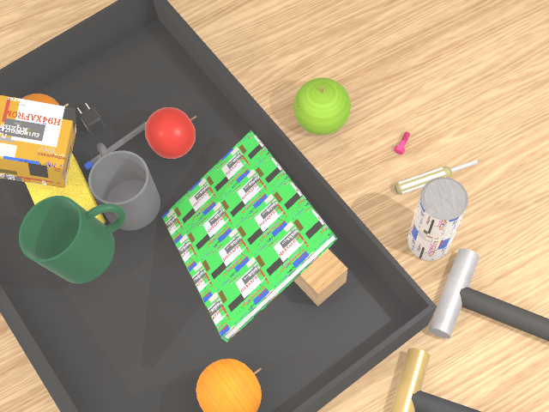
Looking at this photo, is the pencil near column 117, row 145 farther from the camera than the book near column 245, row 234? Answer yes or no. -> yes
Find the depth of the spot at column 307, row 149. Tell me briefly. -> Maybe 40.6 inches.
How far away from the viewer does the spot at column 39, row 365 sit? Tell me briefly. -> Roughly 33.4 inches.
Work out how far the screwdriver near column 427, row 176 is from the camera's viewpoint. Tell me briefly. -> Maybe 38.9 inches.
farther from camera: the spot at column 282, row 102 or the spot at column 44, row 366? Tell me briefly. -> The spot at column 282, row 102.
